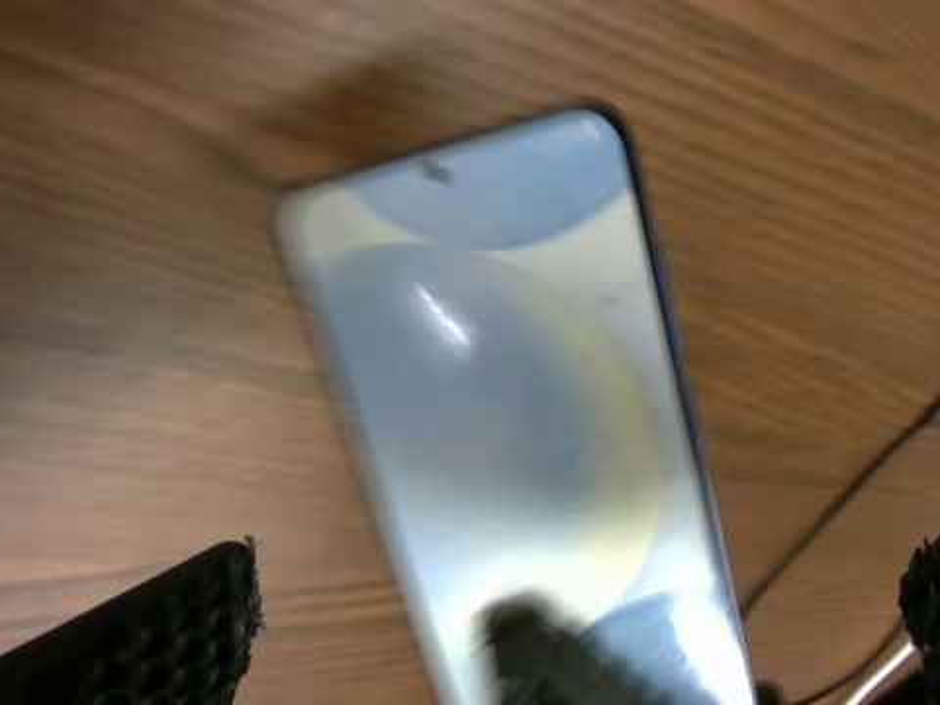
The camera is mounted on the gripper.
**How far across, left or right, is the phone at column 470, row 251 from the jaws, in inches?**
Left 0.7 inches.

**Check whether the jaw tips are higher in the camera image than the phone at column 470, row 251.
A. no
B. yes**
A

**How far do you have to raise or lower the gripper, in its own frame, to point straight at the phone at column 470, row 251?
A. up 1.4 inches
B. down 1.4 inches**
A

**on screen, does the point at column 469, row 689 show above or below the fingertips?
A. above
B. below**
B

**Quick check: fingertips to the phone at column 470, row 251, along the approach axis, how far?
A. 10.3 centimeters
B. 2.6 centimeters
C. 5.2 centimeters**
C

